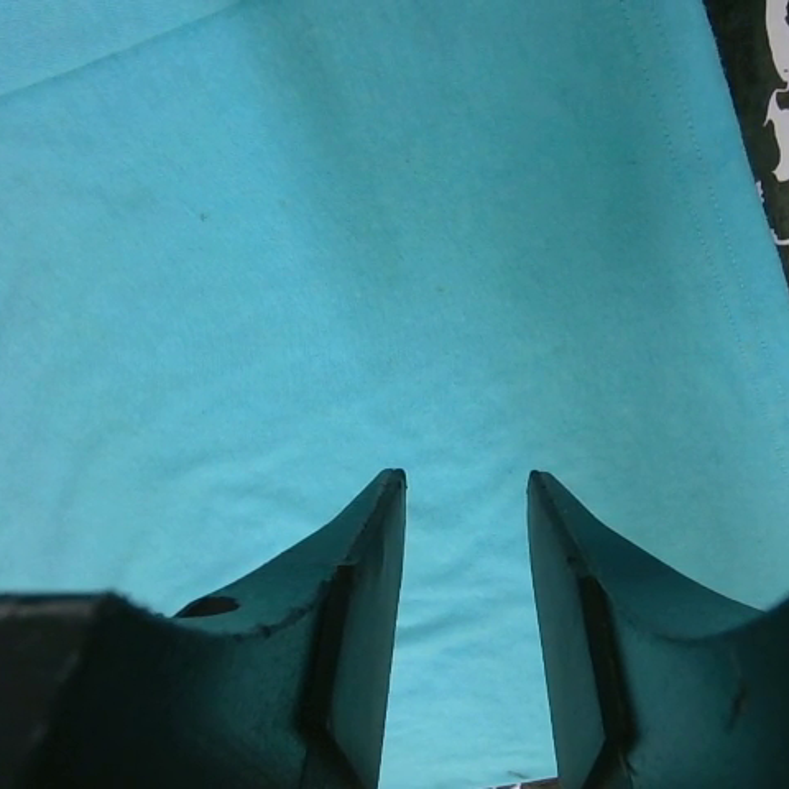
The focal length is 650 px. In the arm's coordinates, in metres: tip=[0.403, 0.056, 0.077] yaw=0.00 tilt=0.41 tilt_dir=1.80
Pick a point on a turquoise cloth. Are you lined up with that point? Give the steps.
Turquoise cloth: at (276, 250)
Spot straight below the gripper: (486, 368)
Error right in the picture ≈ -0.064 m
Error up in the picture ≈ 0.038 m
Picture right, in the arm's axes = (cos(yaw), sin(yaw)) = (cos(0.00), sin(0.00)) = (1.000, 0.000)
Picture up, in the arm's axes = (-sin(yaw), cos(yaw)) = (0.000, 1.000)
Move = error right × picture right + error up × picture up = -0.064 × (1.000, 0.000) + 0.038 × (0.000, 1.000) = (-0.064, 0.038) m
New position = tip + move = (0.403, 0.056) + (-0.064, 0.038) = (0.339, 0.094) m
Length of the move = √((-0.064)² + 0.038²) = 0.074 m
Lined up (within 0.02 m)? 0.074 ≥ 0.02, so no
